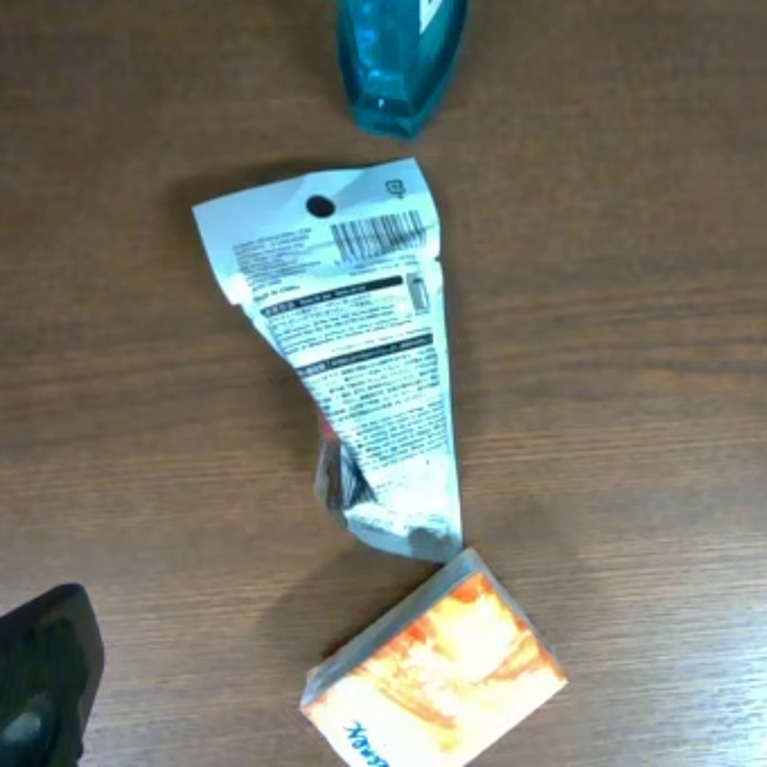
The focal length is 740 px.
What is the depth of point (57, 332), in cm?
25.5
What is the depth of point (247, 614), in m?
0.260
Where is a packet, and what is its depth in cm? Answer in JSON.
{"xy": [323, 240], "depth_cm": 24.0}
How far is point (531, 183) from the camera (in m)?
0.267
